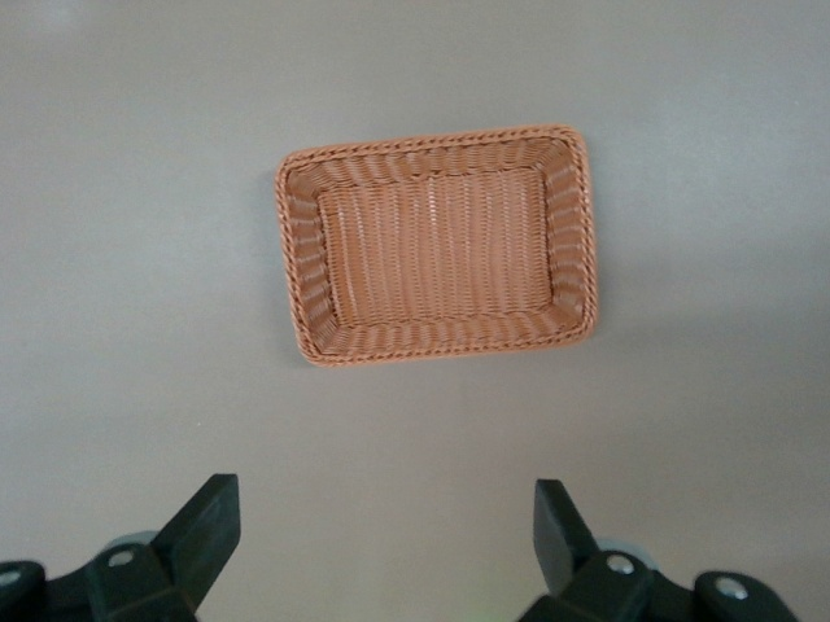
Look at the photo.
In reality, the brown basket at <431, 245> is 243 mm wide.
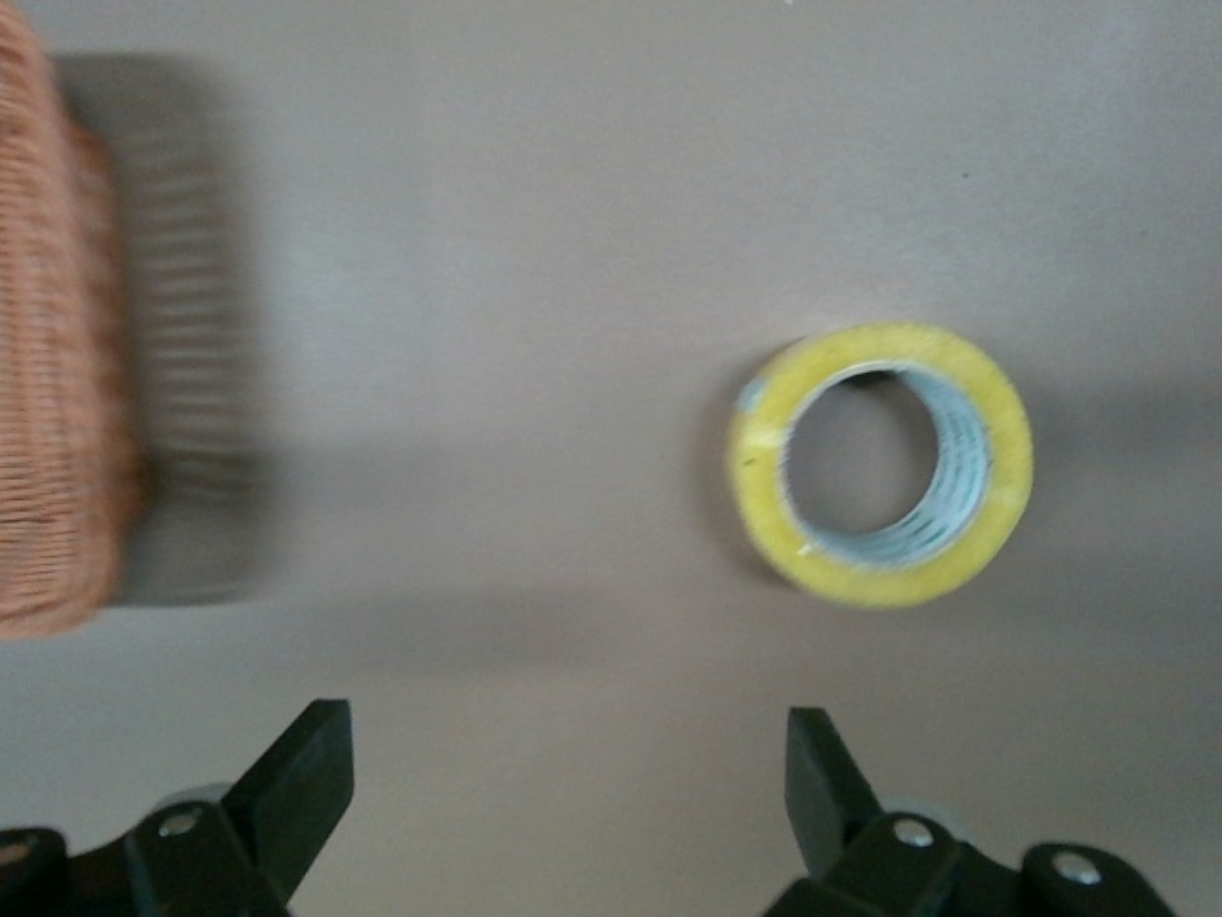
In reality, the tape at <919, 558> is 112 mm wide.
